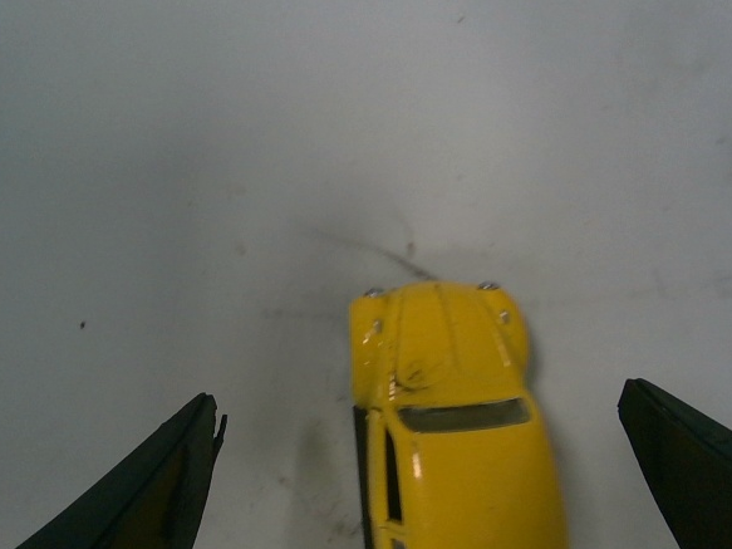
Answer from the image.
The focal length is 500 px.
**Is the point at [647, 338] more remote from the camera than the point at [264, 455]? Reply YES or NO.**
YES

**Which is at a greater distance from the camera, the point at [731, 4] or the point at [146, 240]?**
point at [731, 4]

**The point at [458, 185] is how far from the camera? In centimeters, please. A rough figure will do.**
17

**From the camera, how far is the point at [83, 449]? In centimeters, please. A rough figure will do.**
13

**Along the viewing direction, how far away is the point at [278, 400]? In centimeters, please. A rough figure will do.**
14

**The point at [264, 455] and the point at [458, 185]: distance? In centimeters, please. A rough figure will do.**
11

